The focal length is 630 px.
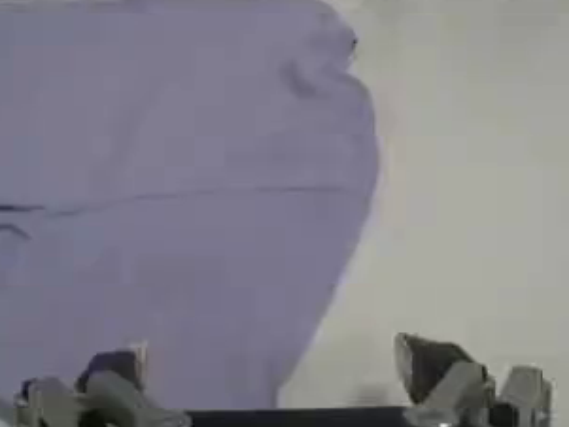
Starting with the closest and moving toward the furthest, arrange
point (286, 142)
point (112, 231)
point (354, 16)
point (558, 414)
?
point (558, 414) < point (112, 231) < point (286, 142) < point (354, 16)

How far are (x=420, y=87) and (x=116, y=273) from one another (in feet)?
0.929

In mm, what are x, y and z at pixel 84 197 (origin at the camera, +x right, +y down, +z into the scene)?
(-112, -9, 346)

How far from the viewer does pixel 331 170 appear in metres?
0.368

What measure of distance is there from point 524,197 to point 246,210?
154 millimetres

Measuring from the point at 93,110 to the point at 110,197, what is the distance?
123 millimetres

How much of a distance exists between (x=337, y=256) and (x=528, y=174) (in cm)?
14.1

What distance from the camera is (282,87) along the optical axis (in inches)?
18.32

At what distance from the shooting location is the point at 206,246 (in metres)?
0.313

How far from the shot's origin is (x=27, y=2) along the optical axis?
67.1 cm

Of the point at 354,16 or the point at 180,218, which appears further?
the point at 354,16

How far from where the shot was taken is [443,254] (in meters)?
0.312

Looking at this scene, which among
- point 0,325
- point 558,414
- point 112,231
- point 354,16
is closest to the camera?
point 558,414

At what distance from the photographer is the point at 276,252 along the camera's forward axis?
1.019ft

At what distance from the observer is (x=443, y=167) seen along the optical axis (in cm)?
38.0

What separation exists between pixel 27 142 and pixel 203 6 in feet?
0.985

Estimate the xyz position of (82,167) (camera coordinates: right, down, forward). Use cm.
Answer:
(-12.2, -2.8, 37.5)

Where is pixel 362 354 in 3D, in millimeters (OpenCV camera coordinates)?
(32, 58, 257)

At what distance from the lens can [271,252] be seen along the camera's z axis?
1.019 feet

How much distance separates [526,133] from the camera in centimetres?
41.6

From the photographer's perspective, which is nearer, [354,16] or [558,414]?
[558,414]

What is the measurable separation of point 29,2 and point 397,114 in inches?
17.85

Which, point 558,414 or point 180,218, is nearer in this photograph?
point 558,414
